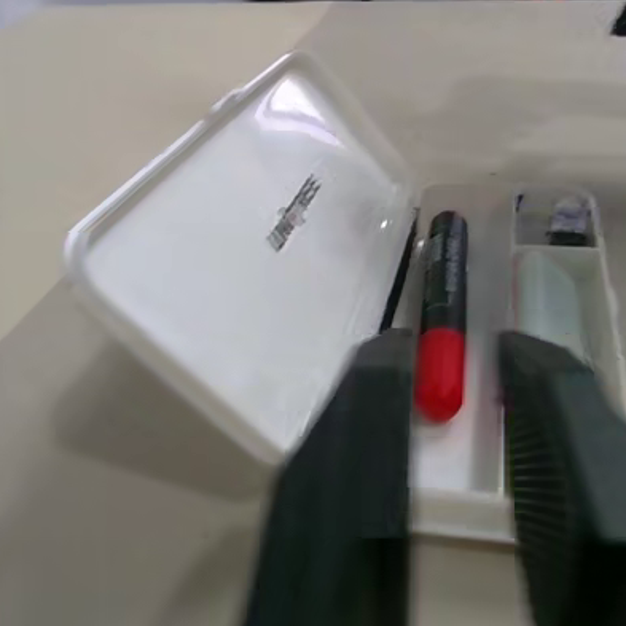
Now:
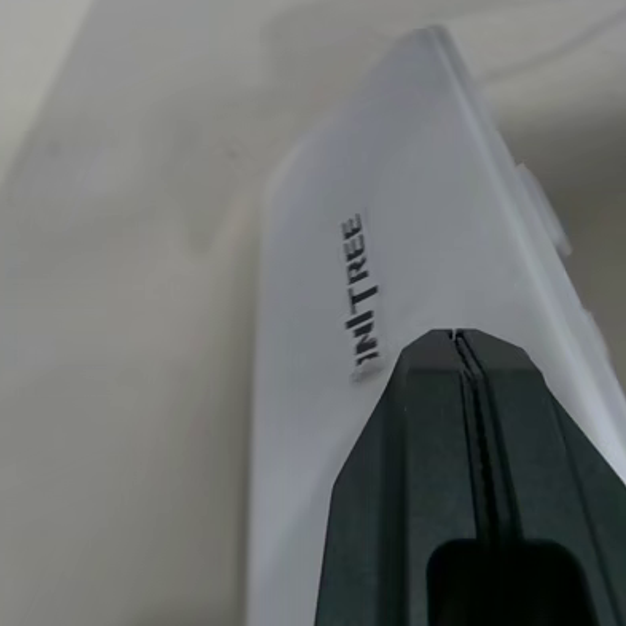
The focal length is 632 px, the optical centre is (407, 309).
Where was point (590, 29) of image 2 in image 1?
out of view
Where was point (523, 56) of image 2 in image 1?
out of view
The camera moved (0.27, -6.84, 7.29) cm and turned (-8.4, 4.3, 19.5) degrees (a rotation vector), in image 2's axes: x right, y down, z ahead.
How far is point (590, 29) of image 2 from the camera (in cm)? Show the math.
Same point in image 1: out of view, so can't triangulate
Depth: about 30.0 cm
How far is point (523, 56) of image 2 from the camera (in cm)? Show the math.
Same point in image 1: out of view, so can't triangulate
Depth: about 29.5 cm
